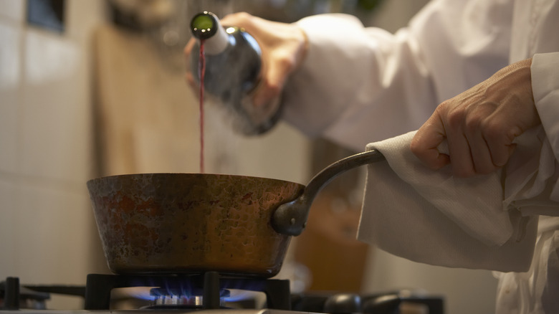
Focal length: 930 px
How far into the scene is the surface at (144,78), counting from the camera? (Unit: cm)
149.7
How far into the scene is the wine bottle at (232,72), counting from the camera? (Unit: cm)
100.0
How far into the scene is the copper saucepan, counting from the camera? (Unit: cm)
77.3
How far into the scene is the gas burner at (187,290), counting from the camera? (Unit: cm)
80.6
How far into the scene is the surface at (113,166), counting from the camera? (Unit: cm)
136.3
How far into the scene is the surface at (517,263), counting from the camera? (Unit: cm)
83.0
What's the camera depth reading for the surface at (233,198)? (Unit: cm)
77.7
